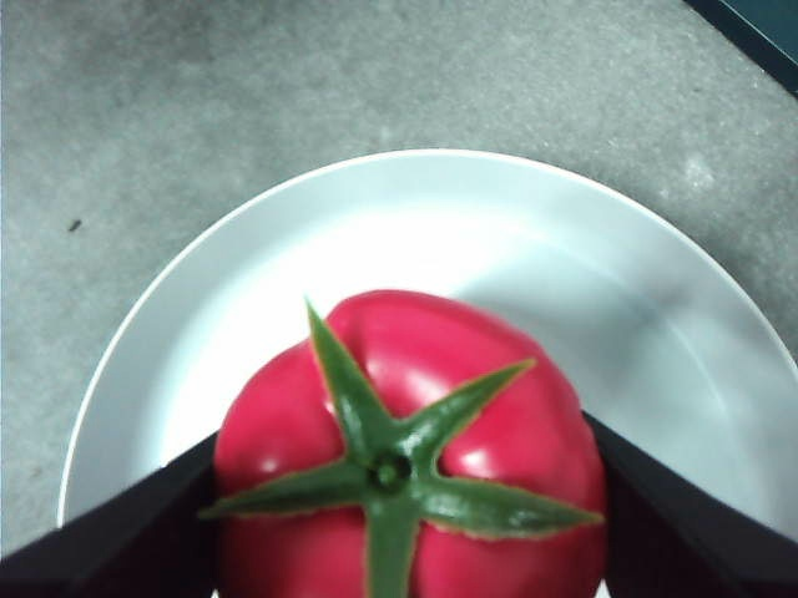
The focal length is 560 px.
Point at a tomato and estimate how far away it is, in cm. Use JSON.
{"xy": [339, 501], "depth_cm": 7.9}
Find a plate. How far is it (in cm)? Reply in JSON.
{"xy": [668, 354], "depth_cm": 14.3}
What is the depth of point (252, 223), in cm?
15.5
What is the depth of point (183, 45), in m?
0.19
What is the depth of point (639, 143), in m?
0.16
